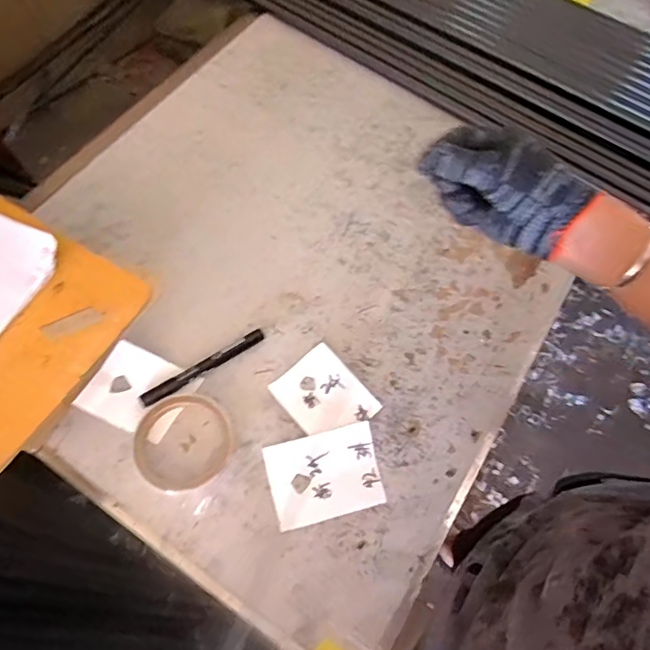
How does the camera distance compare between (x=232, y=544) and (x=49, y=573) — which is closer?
(x=232, y=544)

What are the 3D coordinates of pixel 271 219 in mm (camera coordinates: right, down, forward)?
(-65, -131, 613)

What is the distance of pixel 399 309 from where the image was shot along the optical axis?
0.572 meters

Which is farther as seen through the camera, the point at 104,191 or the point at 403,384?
the point at 104,191

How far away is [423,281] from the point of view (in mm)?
588

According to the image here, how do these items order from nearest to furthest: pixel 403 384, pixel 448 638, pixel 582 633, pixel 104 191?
pixel 582 633, pixel 448 638, pixel 403 384, pixel 104 191

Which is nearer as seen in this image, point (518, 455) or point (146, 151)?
point (146, 151)

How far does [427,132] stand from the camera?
27.00 inches

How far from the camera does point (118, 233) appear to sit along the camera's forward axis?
0.591 meters

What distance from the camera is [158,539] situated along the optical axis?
1.511 ft

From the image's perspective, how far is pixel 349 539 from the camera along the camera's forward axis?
46.7 cm

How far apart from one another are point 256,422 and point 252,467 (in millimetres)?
46

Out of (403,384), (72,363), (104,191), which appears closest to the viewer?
(72,363)

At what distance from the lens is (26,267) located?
43.5 centimetres

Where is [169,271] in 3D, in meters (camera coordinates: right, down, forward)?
(-0.179, -0.062, 0.578)

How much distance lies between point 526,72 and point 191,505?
0.697 meters

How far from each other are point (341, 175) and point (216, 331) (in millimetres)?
267

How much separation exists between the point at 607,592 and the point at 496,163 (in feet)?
0.933

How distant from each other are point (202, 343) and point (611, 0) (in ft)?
2.769

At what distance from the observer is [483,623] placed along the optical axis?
0.330m

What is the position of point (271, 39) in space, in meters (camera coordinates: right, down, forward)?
(-0.081, -0.433, 0.750)

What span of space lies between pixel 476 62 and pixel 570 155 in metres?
0.192

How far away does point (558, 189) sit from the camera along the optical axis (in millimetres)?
362
